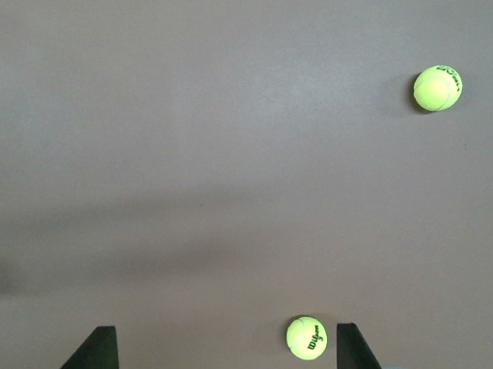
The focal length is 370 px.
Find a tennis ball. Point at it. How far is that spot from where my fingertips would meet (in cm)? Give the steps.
Where the fingertips would meet: pixel (227, 329), depth: about 16.4 cm
Tennis ball: pixel (437, 89), depth: about 54.3 cm
Forward = object depth - fingertip depth = 54.3 - 16.4 = 37.9 cm
Right of the fingertips: about 28.2 cm
Down from the fingertips: about -21.4 cm
Distance = sqrt(forward^2 + right^2 + down^2) = sqrt(37.9^2 + 28.2^2 + (-21.4)^2) = 51.9 cm
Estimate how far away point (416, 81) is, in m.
0.57
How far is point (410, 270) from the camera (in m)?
0.65
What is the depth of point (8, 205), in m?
0.63
